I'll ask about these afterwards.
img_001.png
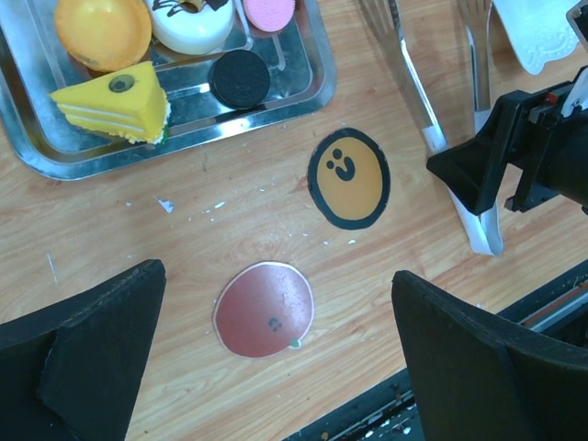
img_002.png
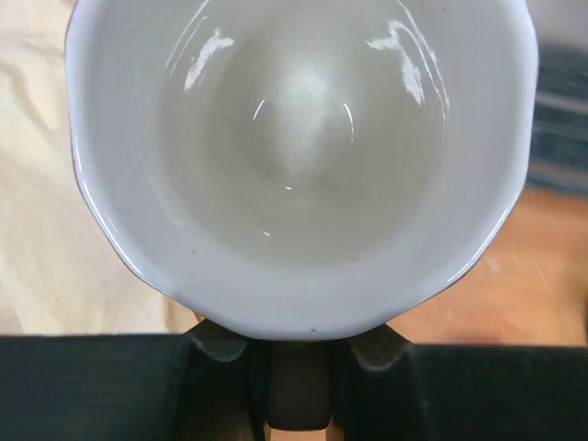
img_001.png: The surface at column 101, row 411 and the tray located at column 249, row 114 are 26.8cm apart.
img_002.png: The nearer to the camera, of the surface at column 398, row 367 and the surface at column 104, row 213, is the surface at column 398, row 367.
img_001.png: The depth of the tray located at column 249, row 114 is 32.7cm.
